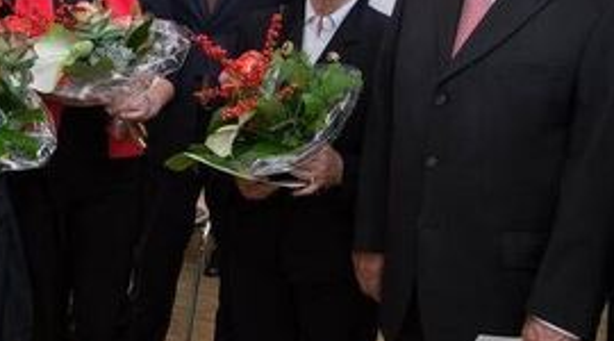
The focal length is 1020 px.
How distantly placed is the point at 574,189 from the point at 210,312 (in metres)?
2.97

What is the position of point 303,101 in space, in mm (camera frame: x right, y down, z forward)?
(-7, -135, 1989)

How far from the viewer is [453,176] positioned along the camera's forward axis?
1.84 meters

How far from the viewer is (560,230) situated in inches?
68.2

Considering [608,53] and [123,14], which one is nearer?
[608,53]

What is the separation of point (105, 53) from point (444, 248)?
764 mm

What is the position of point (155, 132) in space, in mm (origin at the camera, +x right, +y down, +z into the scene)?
(-386, -96, 2594)

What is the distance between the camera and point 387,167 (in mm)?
2045

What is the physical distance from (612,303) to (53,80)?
110 cm

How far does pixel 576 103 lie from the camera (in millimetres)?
1745

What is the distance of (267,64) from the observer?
2.04 metres

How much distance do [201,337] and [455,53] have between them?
2547 mm

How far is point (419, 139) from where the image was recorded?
75.0 inches

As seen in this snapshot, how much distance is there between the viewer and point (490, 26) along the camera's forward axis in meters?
1.81

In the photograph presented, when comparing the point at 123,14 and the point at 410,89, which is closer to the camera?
the point at 410,89

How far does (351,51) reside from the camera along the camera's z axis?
7.37 feet

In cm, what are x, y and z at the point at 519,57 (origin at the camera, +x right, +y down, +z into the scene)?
(36, -19, 178)

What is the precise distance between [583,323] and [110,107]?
1.07 m

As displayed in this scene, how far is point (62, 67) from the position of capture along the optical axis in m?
2.00

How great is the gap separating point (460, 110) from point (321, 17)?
0.59 m
